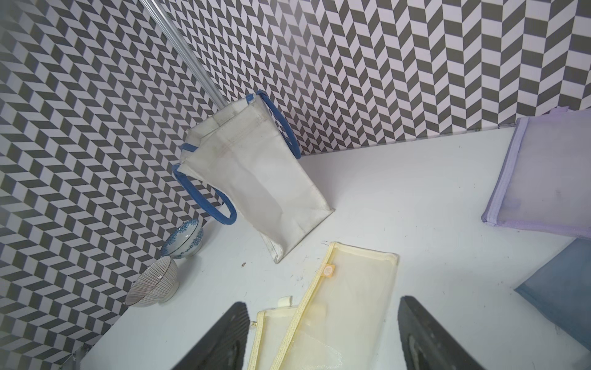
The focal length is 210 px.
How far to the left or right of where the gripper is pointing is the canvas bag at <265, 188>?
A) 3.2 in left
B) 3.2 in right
A

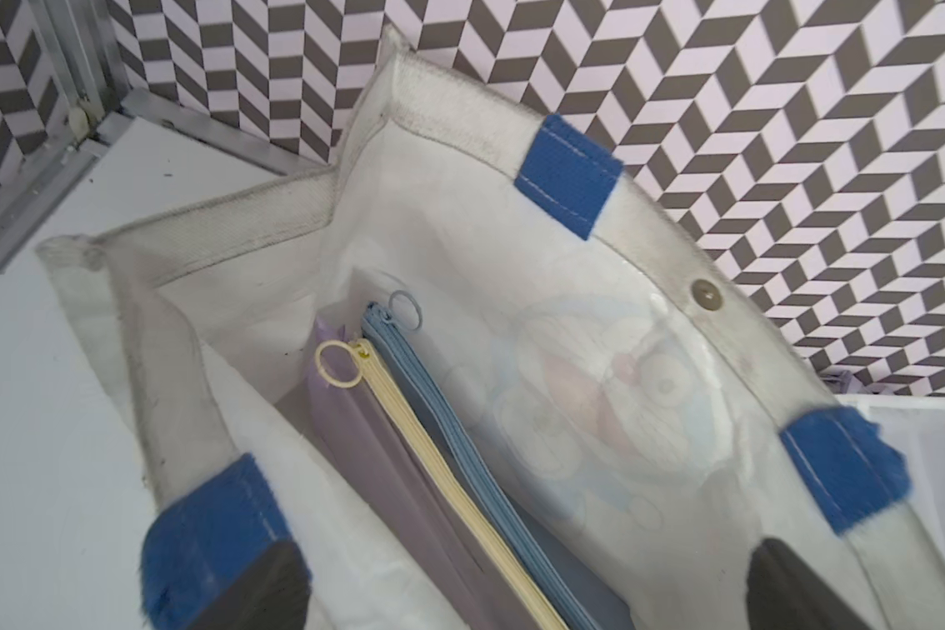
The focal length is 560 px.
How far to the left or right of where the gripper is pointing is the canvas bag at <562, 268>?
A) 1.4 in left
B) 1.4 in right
B

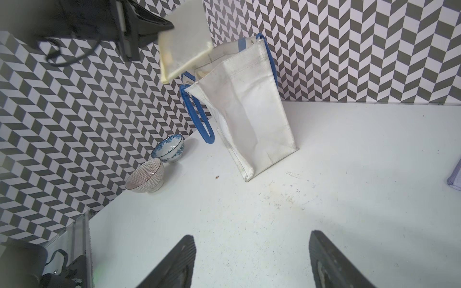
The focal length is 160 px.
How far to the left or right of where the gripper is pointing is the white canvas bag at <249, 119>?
0.5 in right

